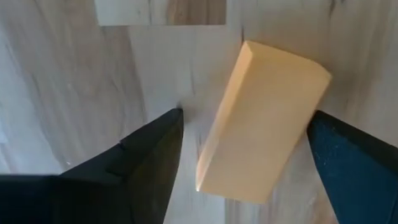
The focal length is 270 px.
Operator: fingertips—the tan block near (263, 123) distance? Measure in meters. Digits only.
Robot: 0.013
